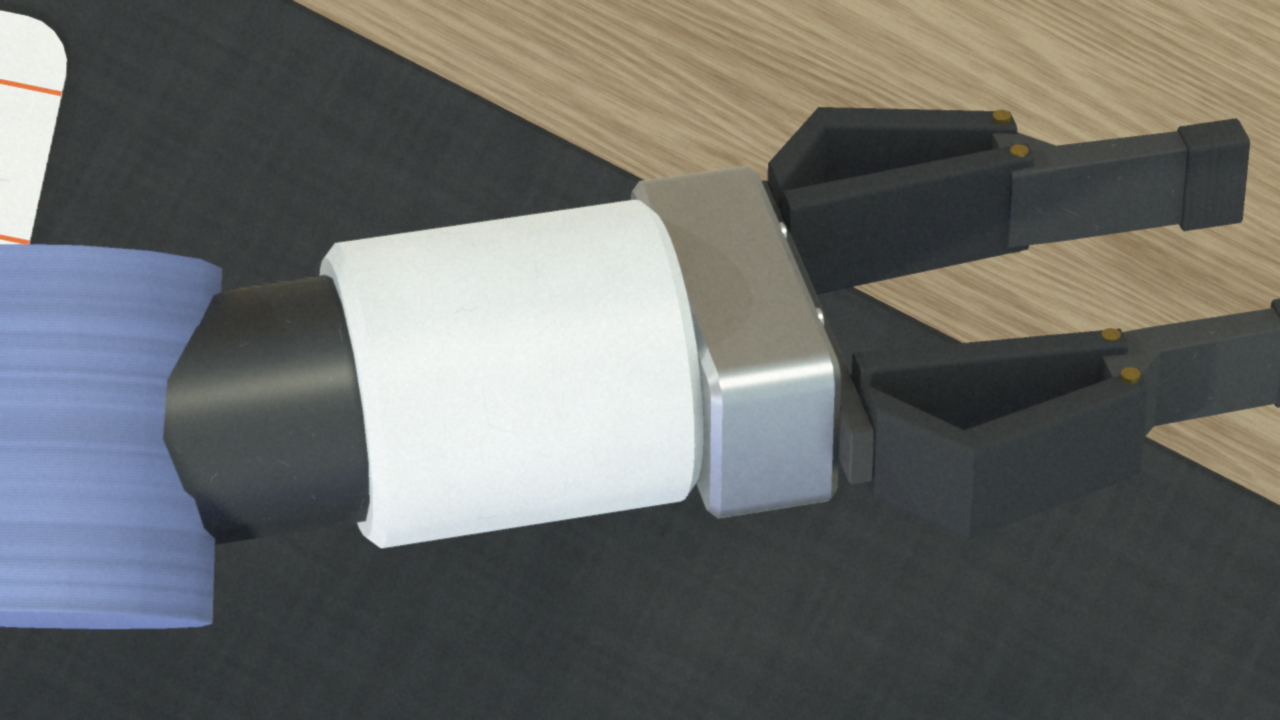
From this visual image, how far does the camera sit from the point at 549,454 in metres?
1.15

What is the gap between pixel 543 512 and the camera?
116.2cm

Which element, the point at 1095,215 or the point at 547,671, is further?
the point at 547,671

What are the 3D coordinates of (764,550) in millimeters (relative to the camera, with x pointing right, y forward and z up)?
(35, 1391, -54)

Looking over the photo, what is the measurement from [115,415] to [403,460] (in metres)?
0.07

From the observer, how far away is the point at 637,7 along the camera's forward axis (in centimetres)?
222.7

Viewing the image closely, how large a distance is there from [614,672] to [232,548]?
0.11 m

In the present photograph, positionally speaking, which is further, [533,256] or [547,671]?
[547,671]

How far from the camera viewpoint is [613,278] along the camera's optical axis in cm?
114.8

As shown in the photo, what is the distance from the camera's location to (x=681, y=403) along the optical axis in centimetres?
114.8

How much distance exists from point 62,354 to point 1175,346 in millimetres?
261

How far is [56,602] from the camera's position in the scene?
3.655 feet

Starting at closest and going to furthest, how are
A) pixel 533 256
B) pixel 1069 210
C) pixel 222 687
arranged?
pixel 533 256
pixel 1069 210
pixel 222 687

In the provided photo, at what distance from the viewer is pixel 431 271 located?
114.7 cm

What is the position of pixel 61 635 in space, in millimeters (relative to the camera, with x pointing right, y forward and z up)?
(-162, 1383, -77)

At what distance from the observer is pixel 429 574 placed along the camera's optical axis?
1388 millimetres

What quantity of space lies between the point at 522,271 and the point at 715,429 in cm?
5.8

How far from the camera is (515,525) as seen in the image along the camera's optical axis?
45.99 inches

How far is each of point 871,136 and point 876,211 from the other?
2.8cm

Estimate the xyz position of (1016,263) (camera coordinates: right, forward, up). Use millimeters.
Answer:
(169, 2220, 43)

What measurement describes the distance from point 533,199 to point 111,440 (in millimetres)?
299

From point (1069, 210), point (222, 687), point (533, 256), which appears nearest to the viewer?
point (533, 256)

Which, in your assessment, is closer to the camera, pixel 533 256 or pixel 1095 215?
pixel 533 256
